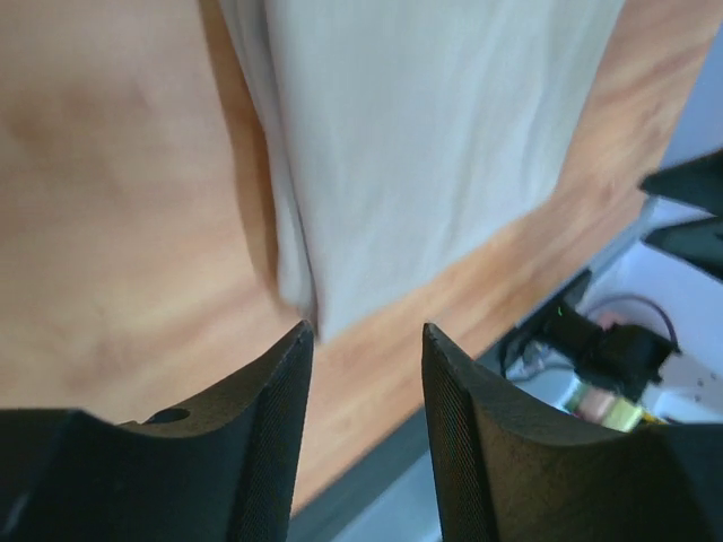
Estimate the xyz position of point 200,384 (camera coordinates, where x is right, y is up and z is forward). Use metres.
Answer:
(-0.093, -0.061, 0.242)

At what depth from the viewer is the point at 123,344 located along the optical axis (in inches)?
7.79

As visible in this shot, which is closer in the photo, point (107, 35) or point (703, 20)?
point (107, 35)

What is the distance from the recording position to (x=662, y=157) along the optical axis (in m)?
0.617

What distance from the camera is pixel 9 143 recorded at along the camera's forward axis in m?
0.136

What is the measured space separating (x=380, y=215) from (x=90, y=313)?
0.134 m

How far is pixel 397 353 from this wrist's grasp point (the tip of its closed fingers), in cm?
23.3

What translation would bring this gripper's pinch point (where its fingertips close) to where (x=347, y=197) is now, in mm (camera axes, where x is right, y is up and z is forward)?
(-9, 55, 46)

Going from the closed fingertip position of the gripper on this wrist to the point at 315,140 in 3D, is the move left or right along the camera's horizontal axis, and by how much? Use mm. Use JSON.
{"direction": "left", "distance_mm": 20}

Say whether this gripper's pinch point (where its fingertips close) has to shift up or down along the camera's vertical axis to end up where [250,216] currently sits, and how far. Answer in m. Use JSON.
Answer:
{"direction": "up", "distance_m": 0.048}

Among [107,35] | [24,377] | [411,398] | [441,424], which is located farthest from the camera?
[411,398]

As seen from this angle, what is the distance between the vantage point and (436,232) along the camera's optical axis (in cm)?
25.9

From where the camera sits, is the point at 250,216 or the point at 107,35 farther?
the point at 250,216

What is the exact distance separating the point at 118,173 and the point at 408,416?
37.9cm

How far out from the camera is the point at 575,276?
2.024 ft

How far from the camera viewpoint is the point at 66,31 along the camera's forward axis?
132 millimetres

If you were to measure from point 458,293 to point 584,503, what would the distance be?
1.170ft

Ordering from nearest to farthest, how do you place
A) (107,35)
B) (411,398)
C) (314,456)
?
(107,35) < (314,456) < (411,398)

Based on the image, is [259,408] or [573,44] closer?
[259,408]

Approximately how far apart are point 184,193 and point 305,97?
64 mm

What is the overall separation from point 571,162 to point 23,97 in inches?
16.54

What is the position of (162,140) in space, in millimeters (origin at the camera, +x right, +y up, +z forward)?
(-78, 51, 166)

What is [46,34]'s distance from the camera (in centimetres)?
12.9

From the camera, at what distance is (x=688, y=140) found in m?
0.636

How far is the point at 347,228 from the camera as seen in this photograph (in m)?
0.203

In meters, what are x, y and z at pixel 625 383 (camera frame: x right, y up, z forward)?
(0.291, -0.124, 0.496)

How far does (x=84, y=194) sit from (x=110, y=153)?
0.018m
